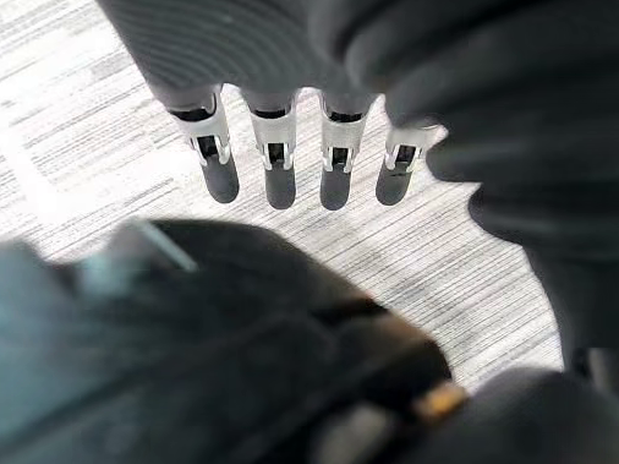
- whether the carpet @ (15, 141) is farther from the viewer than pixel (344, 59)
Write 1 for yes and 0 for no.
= 1
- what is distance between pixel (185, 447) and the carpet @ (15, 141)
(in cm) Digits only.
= 78.1
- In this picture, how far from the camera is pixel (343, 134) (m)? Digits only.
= 0.156
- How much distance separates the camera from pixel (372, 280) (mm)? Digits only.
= 592
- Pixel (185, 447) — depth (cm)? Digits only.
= 5.9
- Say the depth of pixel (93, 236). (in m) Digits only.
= 0.609
